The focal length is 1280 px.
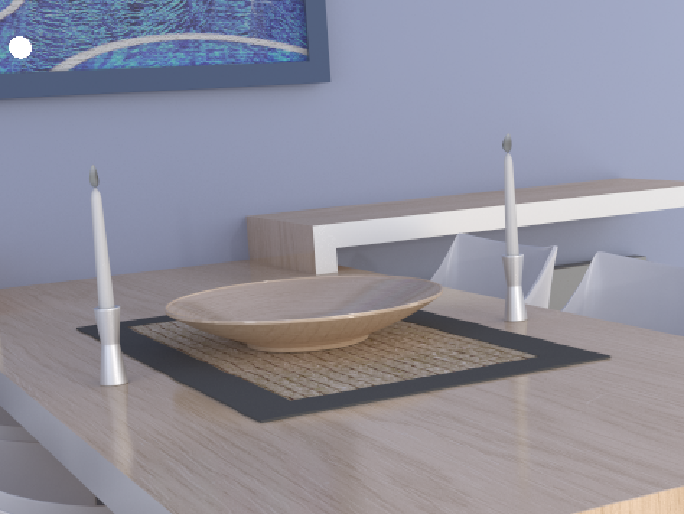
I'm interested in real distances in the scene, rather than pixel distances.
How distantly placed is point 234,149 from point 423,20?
70 centimetres

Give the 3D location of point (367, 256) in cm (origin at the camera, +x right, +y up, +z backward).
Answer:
(8, 0, -377)

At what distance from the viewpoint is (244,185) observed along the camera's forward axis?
11.8ft

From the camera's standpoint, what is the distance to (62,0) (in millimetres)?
3272

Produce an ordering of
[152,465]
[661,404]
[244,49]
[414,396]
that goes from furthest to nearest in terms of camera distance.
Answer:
1. [244,49]
2. [414,396]
3. [661,404]
4. [152,465]

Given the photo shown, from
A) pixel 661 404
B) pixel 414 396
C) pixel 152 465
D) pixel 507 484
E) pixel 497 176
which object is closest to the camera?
pixel 507 484

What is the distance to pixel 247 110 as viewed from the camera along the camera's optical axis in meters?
3.57

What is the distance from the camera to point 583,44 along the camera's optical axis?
4025 millimetres

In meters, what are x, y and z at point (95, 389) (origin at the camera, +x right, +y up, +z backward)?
(-0.38, -0.21, -2.03)

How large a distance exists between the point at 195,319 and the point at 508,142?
0.66m

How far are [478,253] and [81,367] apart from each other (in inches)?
50.1

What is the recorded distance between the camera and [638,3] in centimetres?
410

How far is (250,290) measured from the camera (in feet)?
8.17

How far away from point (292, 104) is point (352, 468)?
225 cm

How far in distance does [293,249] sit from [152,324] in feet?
2.51

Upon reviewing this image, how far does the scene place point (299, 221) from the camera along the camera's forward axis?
332cm

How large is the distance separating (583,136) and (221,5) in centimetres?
128

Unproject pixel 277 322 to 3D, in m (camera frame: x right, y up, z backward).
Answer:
(-0.10, -0.11, -2.05)

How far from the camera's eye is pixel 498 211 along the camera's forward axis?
3404 mm

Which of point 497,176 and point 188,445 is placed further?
point 497,176

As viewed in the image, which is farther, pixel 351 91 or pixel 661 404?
pixel 351 91

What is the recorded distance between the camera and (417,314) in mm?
2497
